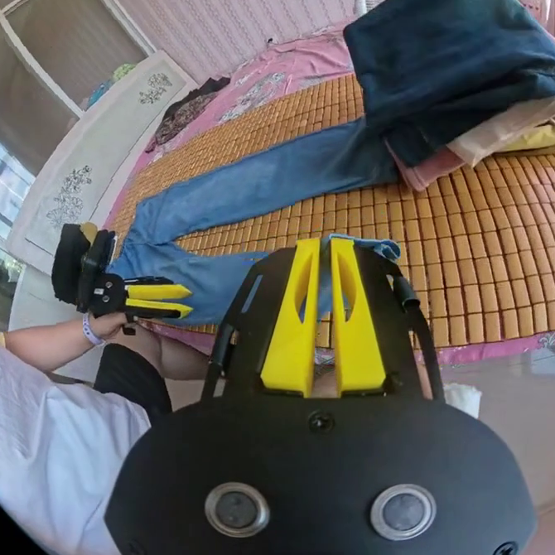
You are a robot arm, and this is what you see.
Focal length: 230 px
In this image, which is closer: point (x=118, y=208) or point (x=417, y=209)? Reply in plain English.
Point (x=417, y=209).
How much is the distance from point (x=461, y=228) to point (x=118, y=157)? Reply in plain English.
I'd say 176.6 centimetres.
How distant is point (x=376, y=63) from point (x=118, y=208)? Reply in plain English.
Somewhere around 142.8 centimetres.
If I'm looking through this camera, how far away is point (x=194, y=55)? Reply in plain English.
Approximately 132.2 centimetres.
